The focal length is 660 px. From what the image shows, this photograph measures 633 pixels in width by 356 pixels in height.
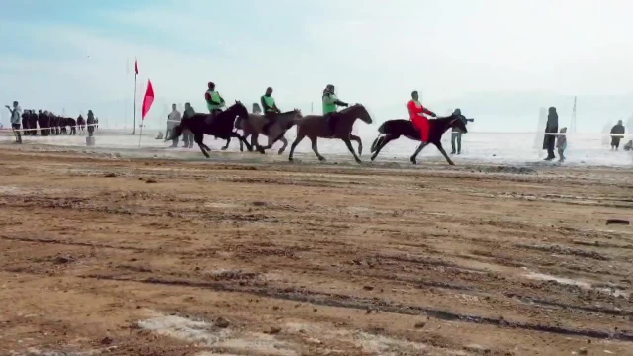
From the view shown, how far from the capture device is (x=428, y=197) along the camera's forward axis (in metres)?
9.95

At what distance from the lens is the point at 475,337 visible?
14.1ft

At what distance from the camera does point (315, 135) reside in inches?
739

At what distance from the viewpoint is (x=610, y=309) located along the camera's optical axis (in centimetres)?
492

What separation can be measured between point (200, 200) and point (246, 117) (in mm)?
11626

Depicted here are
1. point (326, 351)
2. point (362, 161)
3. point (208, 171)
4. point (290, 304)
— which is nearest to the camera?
point (326, 351)

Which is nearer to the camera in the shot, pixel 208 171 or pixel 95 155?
pixel 208 171

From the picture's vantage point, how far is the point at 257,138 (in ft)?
69.7

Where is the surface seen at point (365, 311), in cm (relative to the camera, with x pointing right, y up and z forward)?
(35, -96, 470)

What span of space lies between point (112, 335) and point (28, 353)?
49 cm

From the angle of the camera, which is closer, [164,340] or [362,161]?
[164,340]

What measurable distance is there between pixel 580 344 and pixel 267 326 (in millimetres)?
2045

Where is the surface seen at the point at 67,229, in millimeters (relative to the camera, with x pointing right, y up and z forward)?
(-2659, -548, 7035)

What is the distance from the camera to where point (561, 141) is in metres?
21.4

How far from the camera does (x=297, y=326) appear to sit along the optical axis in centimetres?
435

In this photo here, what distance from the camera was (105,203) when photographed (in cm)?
851

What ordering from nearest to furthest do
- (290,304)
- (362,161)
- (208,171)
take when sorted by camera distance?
(290,304), (208,171), (362,161)

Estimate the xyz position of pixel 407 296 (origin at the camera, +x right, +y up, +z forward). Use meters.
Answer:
(0.70, -0.91, 5.04)

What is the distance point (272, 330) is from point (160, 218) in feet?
12.5

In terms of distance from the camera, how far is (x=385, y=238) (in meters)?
6.83

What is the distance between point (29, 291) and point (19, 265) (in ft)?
2.75

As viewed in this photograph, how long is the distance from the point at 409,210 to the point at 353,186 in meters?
2.76
